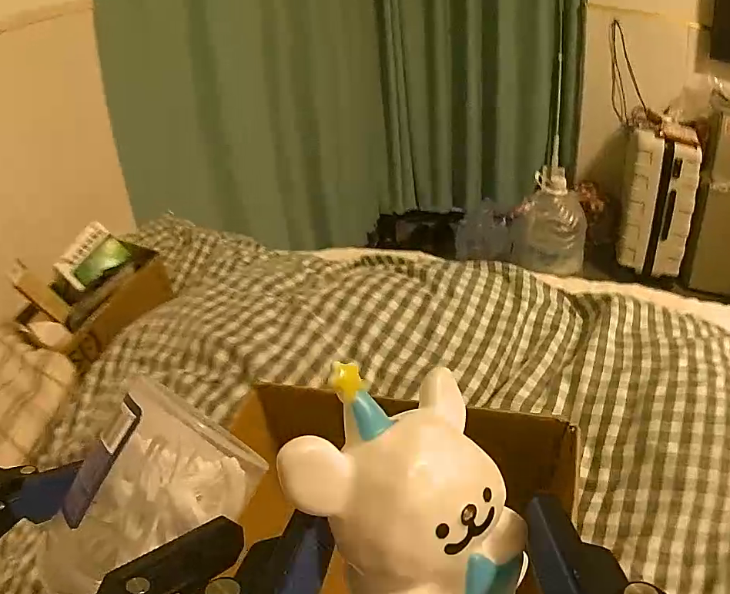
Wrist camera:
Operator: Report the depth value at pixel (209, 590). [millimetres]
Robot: 70 millimeters
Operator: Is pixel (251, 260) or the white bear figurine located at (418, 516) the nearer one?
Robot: The white bear figurine located at (418, 516)
